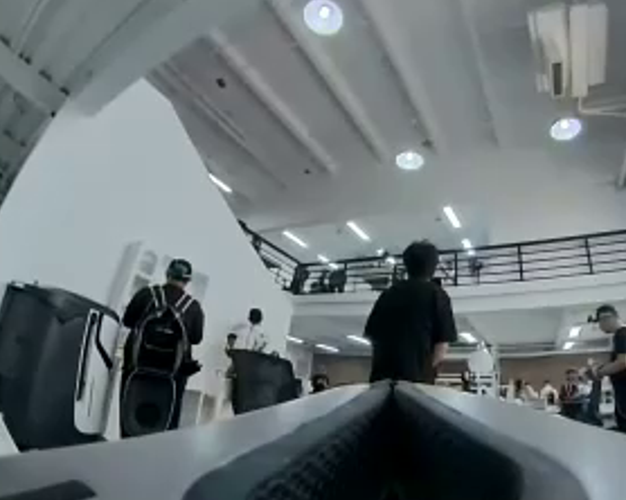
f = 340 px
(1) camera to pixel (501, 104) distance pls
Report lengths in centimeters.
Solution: 496.8 centimeters
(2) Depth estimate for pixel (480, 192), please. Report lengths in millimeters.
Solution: 5883 millimeters
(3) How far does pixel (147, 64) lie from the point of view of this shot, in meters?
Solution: 1.869 meters
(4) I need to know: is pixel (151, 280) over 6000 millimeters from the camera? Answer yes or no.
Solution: no
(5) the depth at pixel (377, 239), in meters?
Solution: 7.649 meters
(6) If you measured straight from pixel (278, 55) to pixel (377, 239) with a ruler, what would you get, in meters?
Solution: 4.381 meters
